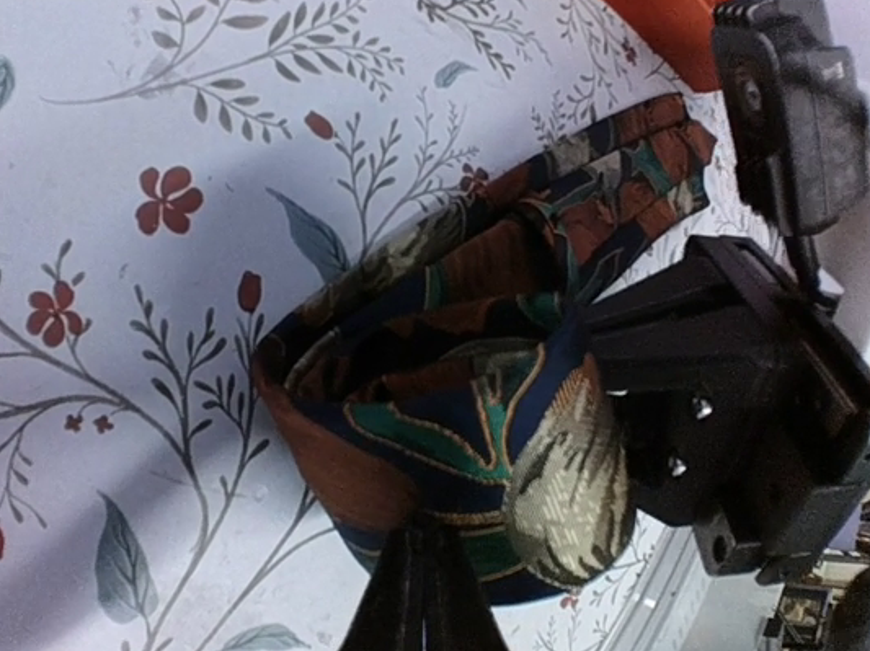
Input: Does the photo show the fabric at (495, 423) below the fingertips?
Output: No
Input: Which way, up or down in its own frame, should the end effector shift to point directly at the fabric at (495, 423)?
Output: Up
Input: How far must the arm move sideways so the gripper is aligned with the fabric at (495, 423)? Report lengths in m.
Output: 0.011 m to the right
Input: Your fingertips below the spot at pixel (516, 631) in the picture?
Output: No
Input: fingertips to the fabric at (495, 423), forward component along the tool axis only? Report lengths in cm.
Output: Around 0.6 cm
